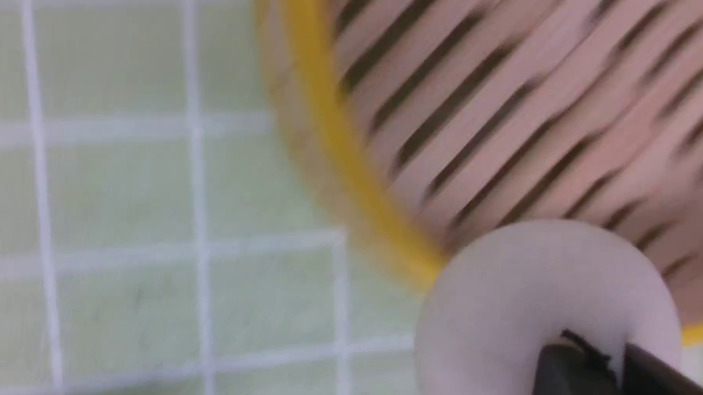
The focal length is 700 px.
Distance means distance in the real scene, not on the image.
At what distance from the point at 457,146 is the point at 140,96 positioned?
0.340ft

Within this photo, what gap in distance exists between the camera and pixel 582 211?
244mm

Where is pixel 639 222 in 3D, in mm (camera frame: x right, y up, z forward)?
(99, -9, 248)

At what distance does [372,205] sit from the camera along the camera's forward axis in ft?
0.579

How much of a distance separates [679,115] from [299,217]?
0.436ft

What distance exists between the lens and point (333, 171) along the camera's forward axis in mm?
177

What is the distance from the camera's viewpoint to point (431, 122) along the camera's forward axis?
230 millimetres

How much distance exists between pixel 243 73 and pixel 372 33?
0.149 ft

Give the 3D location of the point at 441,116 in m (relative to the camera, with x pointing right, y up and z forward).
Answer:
(0.029, 0.026, 0.231)

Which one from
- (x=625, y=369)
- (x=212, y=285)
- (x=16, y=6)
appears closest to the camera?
(x=625, y=369)

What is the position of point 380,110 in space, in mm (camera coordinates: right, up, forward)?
(9, 28, 225)

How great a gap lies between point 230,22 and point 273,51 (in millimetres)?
29

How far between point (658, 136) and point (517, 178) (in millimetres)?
50

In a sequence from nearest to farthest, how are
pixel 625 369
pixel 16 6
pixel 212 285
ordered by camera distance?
pixel 625 369 → pixel 16 6 → pixel 212 285

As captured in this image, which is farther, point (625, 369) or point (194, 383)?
point (194, 383)

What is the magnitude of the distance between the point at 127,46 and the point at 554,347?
16.5 cm

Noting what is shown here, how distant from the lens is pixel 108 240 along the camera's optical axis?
225 mm

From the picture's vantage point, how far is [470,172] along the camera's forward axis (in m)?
0.233

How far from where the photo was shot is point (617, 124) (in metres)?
0.242

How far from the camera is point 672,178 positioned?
247 millimetres

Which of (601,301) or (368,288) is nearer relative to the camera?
(601,301)

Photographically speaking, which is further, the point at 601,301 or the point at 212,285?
the point at 212,285

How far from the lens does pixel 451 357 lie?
11.3 centimetres
